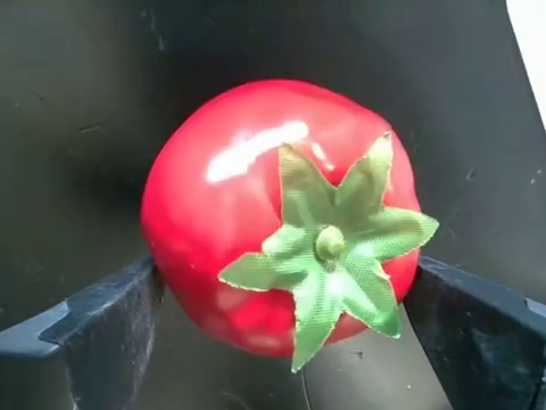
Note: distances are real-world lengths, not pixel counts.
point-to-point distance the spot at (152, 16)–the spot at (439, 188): 119 mm
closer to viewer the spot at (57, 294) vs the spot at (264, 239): the spot at (264, 239)
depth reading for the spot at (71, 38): 105 mm
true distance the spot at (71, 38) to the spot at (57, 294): 86 mm
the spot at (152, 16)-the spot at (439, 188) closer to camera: the spot at (152, 16)
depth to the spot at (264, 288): 74 mm
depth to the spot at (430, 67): 132 mm
